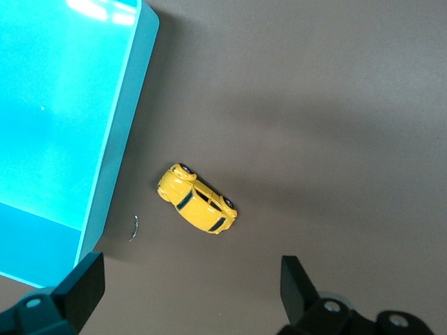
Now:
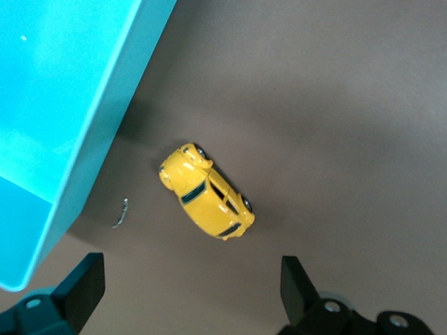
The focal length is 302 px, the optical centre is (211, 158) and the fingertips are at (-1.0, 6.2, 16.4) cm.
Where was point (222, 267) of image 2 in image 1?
[220, 257]
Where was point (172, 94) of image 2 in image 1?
[157, 129]
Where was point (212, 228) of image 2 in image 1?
[204, 225]
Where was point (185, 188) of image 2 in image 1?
[178, 198]
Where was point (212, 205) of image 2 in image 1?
[201, 207]
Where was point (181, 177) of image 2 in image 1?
[174, 190]
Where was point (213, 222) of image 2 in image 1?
[203, 220]
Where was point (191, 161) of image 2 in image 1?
[179, 177]
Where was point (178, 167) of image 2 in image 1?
[171, 183]
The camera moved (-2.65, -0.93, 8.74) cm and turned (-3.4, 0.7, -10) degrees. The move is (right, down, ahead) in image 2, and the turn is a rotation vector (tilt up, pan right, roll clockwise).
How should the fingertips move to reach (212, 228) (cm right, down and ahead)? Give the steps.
Match in image 1: (204, 225)
Lens distortion: small
Without the rotation = (204, 225) rotated by (3.4, -0.7, 10) degrees = (191, 204)
Parallax in y = 204 - 228 = -24 px
Pixels from centre = 204 - 158 = 46 px
Depth = (focal length × move down - pixels from centre × move ahead) / parallax = (302 × (-0.93) - 46 × 8.74) / (-24) = (-280.86 - 402.04) / (-24) = -682.9 / (-24) = 28.5 cm
Right of the camera = (x - centre x) × depth / focal length = (212 - 211) × 28.5 / 302 = 0.1 cm
Down from the camera = (y - centre y) × depth / focal length = (228 - 158) × 28.5 / 302 = 6.6 cm
Offset = (right, down, depth) - fingertips = (0.1, 6.6, 28.5) - (-1.0, 6.2, 16.4) = (1.1, 0.4, 12.1) cm
Between the fingers? no
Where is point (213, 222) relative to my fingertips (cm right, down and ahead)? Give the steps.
Match in image 1: (203, 220)
Lens distortion: small
Without the rotation = (203, 220) rotated by (3.4, -0.7, 10) degrees = (190, 199)
Parallax in x = 190 - 213 = -23 px
Pixels from centre = 190 - 211 = -21 px
Depth = (focal length × move right - pixels from centre × move ahead) / parallax = (302 × (-2.65) - (-21) × 8.74) / (-23) = (-800.3 - (-183.54)) / (-23) = -616.76 / (-23) = 26.8 cm
Right of the camera = (x - centre x) × depth / focal length = (213 - 211) × 26.8 / 302 = 0.2 cm
Down from the camera = (y - centre y) × depth / focal length = (222 - 158) × 26.8 / 302 = 5.7 cm
Offset = (right, down, depth) - fingertips = (0.2, 5.7, 26.8) - (-1.0, 6.2, 16.4) = (1.2, -0.5, 10.4) cm
Between the fingers? no
